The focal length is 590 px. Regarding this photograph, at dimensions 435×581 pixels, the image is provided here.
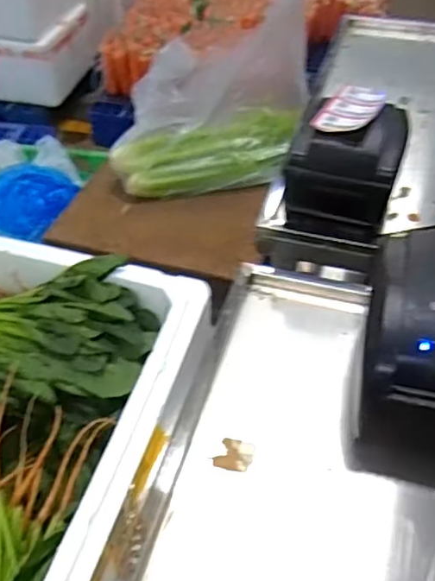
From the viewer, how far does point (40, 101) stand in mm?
2484

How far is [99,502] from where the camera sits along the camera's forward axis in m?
0.498

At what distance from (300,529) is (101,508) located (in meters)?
0.209

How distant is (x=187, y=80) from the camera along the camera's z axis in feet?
4.205

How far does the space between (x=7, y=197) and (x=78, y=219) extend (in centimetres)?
43.3

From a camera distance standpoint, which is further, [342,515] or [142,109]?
[142,109]

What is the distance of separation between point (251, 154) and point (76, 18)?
1.591 meters

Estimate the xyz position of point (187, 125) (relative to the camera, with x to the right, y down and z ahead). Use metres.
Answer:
(-0.063, -0.342, 1.242)

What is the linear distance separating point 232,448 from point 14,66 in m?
2.229

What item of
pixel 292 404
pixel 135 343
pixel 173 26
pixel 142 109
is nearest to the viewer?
pixel 135 343

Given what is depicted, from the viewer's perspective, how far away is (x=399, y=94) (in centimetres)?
119.0

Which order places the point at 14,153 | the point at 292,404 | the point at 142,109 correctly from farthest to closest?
the point at 14,153
the point at 142,109
the point at 292,404

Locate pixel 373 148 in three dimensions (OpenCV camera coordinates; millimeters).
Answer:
(204, -185, 796)

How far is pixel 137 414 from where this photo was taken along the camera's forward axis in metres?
0.557

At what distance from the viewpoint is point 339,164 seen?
31.71 inches

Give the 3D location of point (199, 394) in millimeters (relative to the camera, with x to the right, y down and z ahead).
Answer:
(-21, 123, 692)

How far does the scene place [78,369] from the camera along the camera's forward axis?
0.611 metres

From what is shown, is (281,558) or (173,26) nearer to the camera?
(281,558)

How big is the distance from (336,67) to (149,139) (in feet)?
1.364

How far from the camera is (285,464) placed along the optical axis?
63.0cm

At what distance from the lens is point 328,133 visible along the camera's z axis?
2.659ft

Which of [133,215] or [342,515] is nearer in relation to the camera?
[342,515]

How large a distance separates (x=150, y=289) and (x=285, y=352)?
1.085 feet
